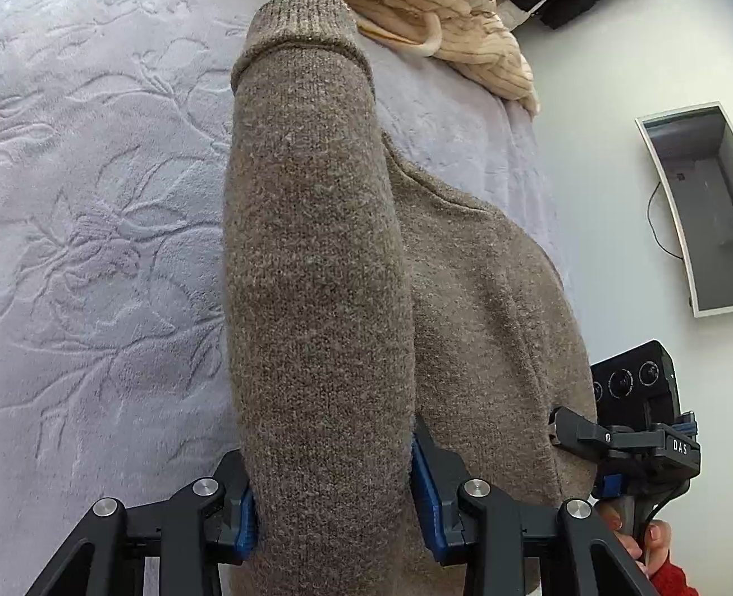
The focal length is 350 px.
how far away is pixel (146, 220) from pixel (270, 282)
Report lengths in inches. Leave out the unit.
4.5

i need the depth for pixel (404, 79)
Report lengths in inches. Leave out the unit.
13.3

Pixel (523, 453) is how far from the camera? Report lengths in inches. Leave out the unit.
6.0

